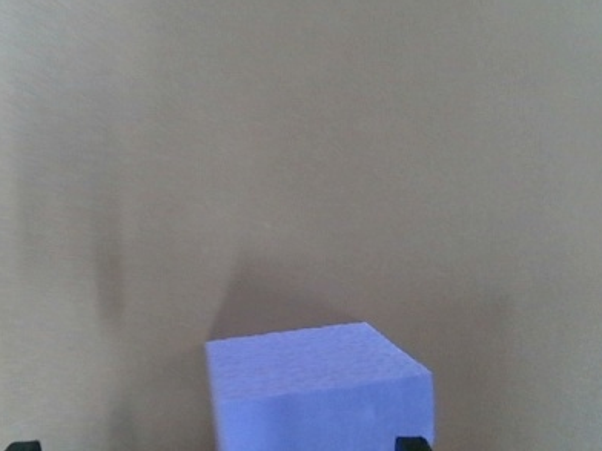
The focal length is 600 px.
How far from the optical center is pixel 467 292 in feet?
0.767

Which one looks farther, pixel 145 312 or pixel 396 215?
pixel 396 215

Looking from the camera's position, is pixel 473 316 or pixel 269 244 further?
pixel 473 316

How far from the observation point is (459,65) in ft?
0.736

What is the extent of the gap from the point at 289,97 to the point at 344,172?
0.034 metres

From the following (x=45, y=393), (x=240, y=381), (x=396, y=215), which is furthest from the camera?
(x=396, y=215)

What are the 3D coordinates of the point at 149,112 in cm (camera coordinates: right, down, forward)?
(-5.2, -3.8, 19.9)

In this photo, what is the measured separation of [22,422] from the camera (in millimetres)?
196

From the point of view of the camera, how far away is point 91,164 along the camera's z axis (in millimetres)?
196

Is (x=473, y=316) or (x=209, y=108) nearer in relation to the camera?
(x=209, y=108)

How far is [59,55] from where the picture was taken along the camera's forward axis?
0.625 ft

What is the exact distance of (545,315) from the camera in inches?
9.56

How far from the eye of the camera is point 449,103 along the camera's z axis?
225 mm

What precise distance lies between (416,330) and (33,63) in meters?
0.167

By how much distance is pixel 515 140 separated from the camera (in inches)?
9.16

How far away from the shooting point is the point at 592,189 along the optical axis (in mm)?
243

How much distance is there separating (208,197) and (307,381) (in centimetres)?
7.6

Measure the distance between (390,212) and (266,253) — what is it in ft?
0.161

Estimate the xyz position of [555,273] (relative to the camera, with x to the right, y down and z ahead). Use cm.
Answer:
(10.0, 1.9, 24.2)

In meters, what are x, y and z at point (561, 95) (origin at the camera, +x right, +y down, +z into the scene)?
(0.100, -0.050, 0.235)

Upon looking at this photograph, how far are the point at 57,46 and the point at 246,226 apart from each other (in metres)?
0.087

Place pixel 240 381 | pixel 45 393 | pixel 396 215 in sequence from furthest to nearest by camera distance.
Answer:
1. pixel 396 215
2. pixel 45 393
3. pixel 240 381

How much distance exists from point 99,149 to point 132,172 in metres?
0.014
